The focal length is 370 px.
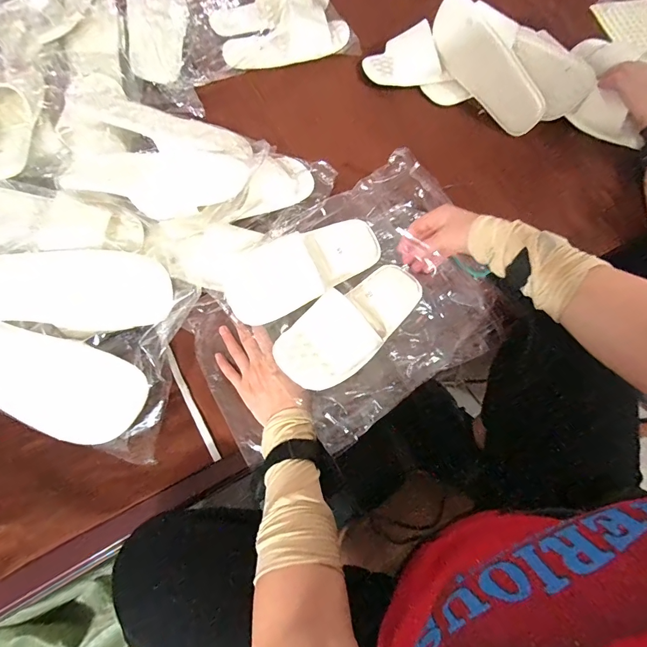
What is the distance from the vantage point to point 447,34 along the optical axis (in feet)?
2.004

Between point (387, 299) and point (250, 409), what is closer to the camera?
point (250, 409)

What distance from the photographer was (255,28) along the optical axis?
0.725m

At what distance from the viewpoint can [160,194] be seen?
0.536 m

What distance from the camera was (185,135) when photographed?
0.556 m

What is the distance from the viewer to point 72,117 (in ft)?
1.798

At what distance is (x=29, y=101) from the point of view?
0.557 metres

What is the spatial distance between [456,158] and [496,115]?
11.6 cm

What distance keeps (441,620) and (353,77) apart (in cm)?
76.6

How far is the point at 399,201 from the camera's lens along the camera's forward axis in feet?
1.866

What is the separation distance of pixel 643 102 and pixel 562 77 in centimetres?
13.6

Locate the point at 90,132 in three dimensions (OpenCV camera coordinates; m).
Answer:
(-0.341, -0.280, 0.547)

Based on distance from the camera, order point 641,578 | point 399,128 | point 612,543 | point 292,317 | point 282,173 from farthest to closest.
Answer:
point 399,128, point 282,173, point 292,317, point 612,543, point 641,578

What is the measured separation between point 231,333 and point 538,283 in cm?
37.5

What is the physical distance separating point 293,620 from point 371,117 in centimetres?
71.5

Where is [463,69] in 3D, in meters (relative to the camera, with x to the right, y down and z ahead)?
(0.235, -0.428, 0.628)

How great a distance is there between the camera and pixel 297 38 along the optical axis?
0.683m

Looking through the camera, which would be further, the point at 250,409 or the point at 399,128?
the point at 399,128

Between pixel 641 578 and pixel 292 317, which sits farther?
pixel 292 317

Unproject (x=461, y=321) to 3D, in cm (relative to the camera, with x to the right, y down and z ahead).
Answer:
(17.8, -0.2, 48.3)

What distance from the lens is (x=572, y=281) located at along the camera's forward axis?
37.6 cm

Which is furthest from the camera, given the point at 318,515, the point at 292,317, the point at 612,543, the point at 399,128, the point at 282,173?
the point at 399,128

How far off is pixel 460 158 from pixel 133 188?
1.659 ft
